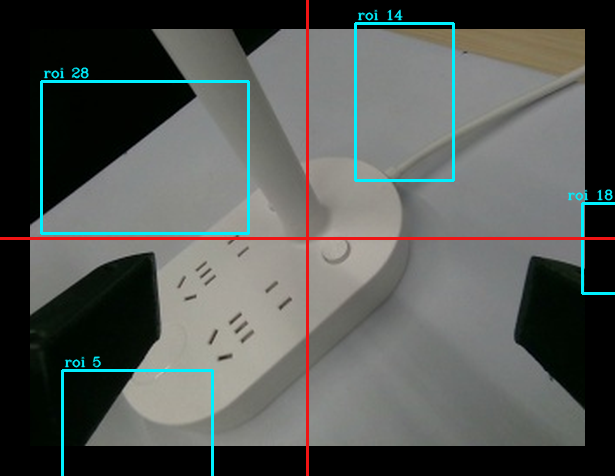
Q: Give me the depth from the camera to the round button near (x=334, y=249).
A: 0.193 m.
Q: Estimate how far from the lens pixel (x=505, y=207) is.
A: 0.209 m.
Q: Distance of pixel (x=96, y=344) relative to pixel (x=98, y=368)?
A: 0.005 m.
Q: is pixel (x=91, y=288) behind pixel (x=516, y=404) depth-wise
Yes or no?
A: No.
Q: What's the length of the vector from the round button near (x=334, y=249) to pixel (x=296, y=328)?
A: 0.044 m.
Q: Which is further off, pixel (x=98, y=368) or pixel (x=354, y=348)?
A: Pixel (x=354, y=348).
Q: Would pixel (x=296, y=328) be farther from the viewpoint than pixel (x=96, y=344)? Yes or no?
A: Yes.
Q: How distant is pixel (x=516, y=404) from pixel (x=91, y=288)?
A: 0.166 m.
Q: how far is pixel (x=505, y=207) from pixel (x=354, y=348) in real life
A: 0.113 m.
